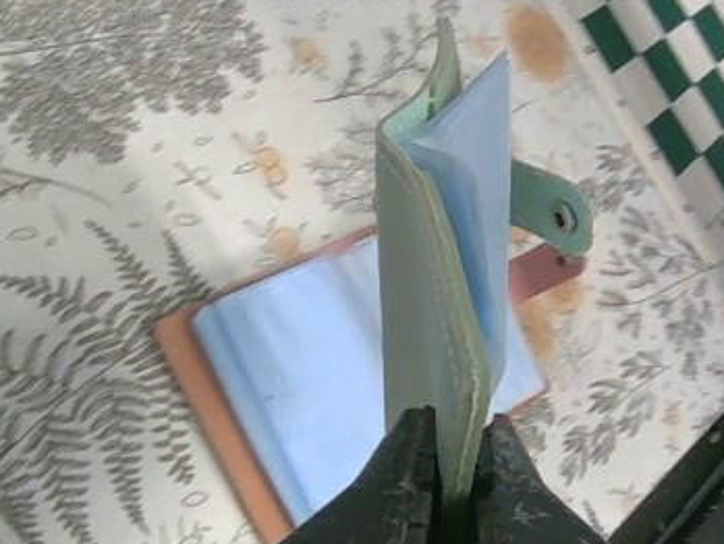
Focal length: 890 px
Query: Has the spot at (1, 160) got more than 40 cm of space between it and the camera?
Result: no
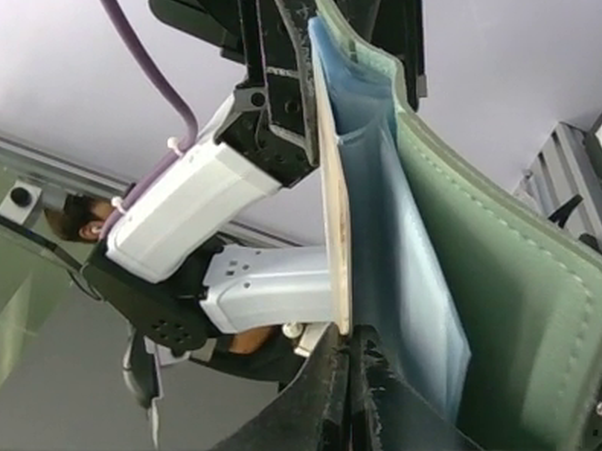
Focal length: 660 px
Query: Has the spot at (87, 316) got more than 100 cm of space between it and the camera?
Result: yes
